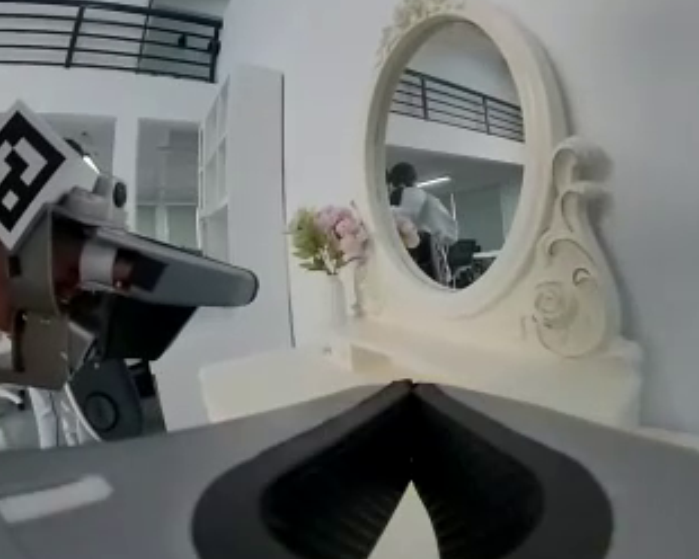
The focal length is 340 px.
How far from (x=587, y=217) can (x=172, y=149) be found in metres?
3.32

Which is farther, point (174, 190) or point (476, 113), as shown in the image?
point (174, 190)

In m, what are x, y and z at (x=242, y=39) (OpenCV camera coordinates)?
(-0.808, -1.615, 2.011)

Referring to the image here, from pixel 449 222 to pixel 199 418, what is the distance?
1.30 metres

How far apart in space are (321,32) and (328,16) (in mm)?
66

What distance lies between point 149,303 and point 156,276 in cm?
2.4

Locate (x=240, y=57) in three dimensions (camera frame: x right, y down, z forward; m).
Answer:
(-0.803, -1.471, 2.027)

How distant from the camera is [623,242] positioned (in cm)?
40.0

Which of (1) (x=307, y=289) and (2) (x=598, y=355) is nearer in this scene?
(2) (x=598, y=355)

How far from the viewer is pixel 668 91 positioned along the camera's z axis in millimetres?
299

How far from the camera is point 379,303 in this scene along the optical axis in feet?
2.82

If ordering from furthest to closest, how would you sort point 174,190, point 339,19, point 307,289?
point 174,190 → point 307,289 → point 339,19

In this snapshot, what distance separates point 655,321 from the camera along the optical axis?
1.239 ft

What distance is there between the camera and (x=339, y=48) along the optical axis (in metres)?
0.97

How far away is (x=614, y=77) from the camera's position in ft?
1.17

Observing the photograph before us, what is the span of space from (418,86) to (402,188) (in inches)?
9.93

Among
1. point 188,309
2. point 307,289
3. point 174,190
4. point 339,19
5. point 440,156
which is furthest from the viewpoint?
point 174,190

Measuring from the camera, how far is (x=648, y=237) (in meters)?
0.37

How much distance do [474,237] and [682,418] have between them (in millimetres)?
476

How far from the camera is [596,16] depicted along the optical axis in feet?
1.14

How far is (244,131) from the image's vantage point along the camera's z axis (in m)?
1.38

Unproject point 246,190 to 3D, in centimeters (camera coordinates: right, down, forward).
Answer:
(-43.9, -36.3, 140.5)
